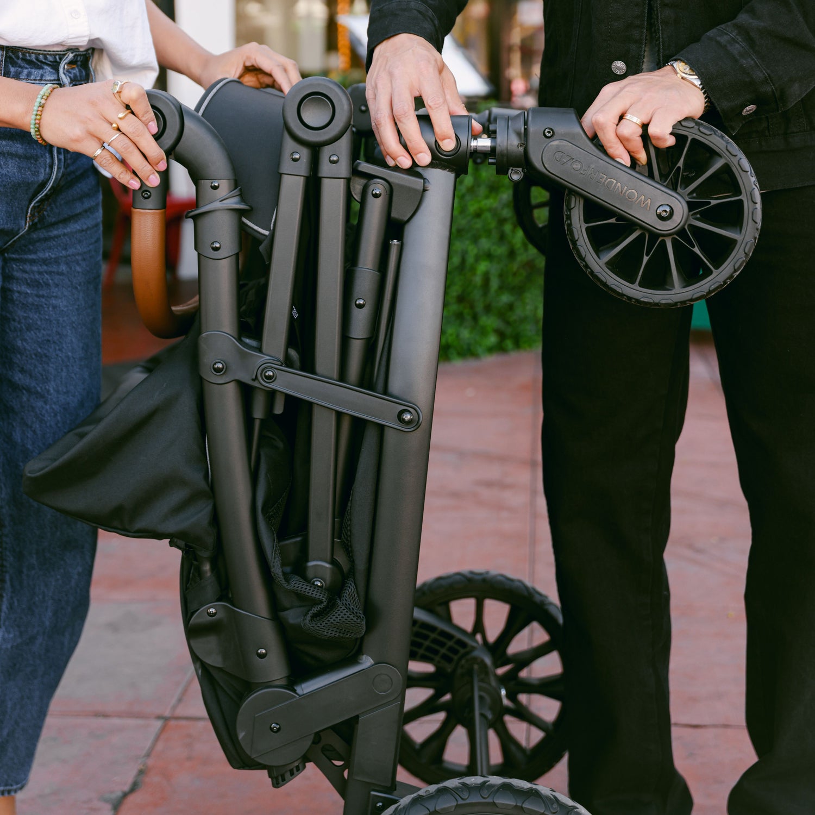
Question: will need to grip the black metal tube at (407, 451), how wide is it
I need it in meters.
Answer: 0.04

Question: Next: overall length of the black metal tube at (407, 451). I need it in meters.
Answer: 0.65

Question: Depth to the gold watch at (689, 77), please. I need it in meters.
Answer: 1.52

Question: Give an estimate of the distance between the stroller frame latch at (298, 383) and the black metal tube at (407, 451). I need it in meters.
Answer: 0.13

